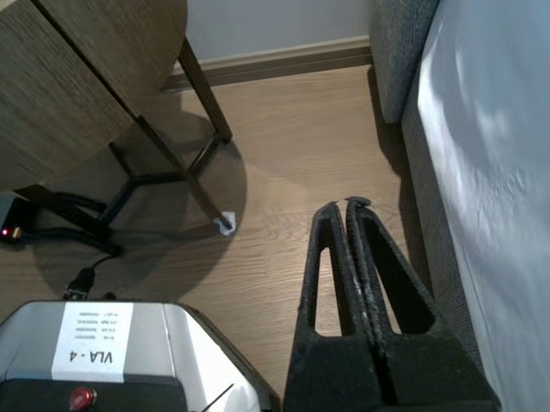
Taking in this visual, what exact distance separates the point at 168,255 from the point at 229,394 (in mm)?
449

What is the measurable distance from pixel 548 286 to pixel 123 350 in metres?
0.489

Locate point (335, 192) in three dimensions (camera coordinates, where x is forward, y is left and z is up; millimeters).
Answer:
(856, -140, 31)

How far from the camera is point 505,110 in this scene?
27.6 centimetres

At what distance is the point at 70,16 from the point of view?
285 mm

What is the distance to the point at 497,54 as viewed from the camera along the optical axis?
272mm

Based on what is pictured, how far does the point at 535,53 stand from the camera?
0.746 ft

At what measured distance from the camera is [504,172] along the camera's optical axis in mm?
288

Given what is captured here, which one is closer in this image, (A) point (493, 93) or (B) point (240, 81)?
(A) point (493, 93)

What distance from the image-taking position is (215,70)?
1.000 m

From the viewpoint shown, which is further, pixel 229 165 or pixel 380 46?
pixel 229 165

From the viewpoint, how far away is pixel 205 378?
481 millimetres

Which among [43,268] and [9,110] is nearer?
[9,110]

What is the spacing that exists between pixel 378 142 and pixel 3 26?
2.525 ft

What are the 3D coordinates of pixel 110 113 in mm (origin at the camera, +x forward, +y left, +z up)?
(370, 160, 91)

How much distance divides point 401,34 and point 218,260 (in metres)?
0.576

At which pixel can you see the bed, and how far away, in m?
[518,143], 0.265 m

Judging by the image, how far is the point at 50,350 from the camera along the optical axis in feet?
1.703
